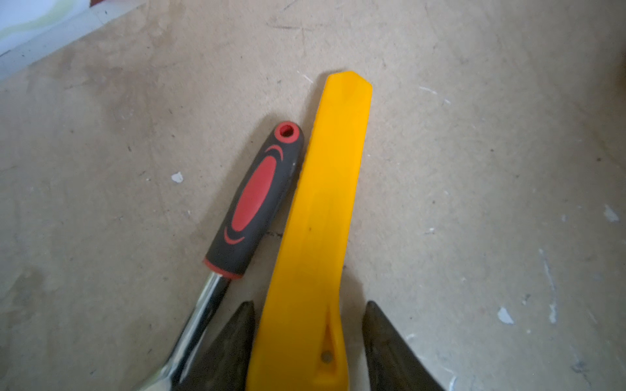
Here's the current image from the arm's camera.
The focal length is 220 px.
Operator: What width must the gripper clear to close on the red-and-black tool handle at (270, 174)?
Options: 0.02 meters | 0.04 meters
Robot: 0.02 meters
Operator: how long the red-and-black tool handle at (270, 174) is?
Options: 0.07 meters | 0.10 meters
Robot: 0.07 meters
